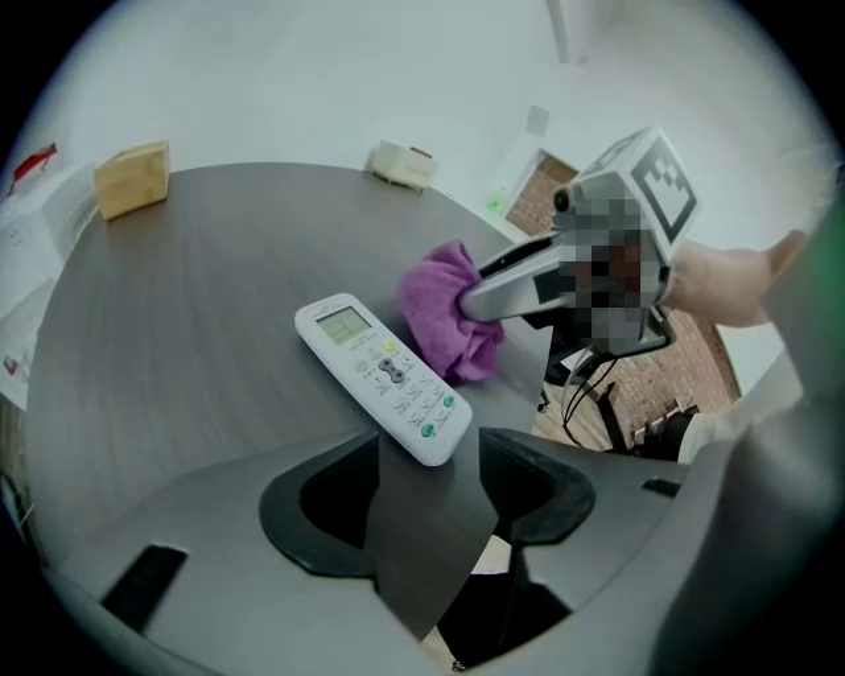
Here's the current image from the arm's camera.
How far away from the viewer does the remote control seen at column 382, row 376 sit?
~111 mm
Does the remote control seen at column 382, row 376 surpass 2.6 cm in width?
yes
